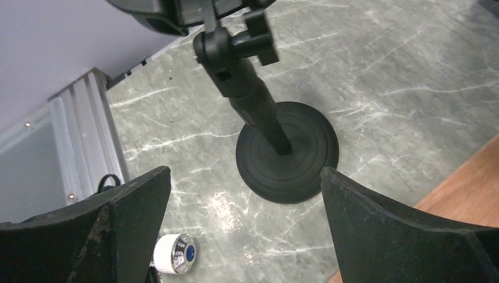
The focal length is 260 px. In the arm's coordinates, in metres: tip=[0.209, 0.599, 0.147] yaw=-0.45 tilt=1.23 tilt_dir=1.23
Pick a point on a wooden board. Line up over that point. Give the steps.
Wooden board: at (461, 200)
Going straight down, the gripper lands at: (283, 198)
Error right in the image ≈ 0.152 m
Error up in the image ≈ -0.008 m
Image right, in the arm's axes = (cos(yaw), sin(yaw)) = (cos(-0.45), sin(-0.45)) = (0.900, -0.435)
Image up, in the arm's axes = (-sin(yaw), cos(yaw)) = (0.435, 0.900)
Move = error right × image right + error up × image up = 0.152 × (0.900, -0.435) + (-0.008) × (0.435, 0.900) = (0.133, -0.073) m
Target = tip + move = (0.209, 0.599) + (0.133, -0.073) = (0.342, 0.526) m
Distance to move = √(0.133² + (-0.073)²) = 0.152 m
Already lined up (within 0.02 m)? 0.152 ≥ 0.02, so no
